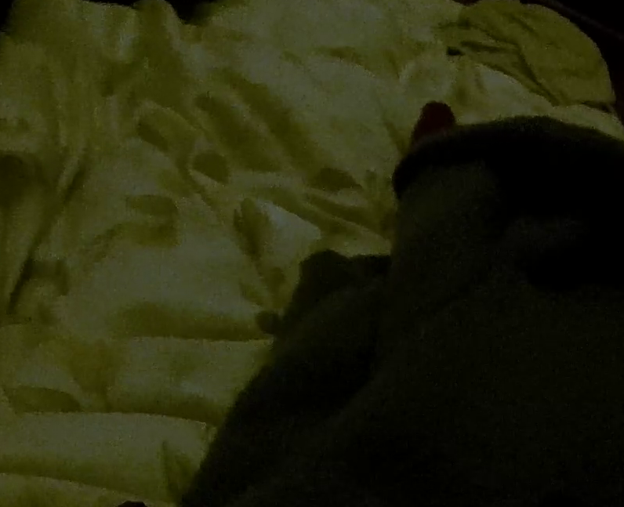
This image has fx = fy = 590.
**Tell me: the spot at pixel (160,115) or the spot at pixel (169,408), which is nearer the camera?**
spot at pixel (169,408)

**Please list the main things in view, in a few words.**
Rumpled yellowish bedding, dark cloth, small reddish object

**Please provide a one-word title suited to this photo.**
Fabric

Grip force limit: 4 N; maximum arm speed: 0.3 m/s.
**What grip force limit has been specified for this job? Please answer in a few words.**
4 N

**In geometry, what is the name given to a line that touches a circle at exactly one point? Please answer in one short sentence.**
Such a line is called a tangent.

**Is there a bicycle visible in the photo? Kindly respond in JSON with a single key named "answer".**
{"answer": "no"}

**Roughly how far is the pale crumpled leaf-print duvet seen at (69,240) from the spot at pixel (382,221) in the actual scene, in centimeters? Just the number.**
18.1

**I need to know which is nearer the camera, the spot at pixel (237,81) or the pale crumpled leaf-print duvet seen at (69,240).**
pale crumpled leaf-print duvet seen at (69,240)

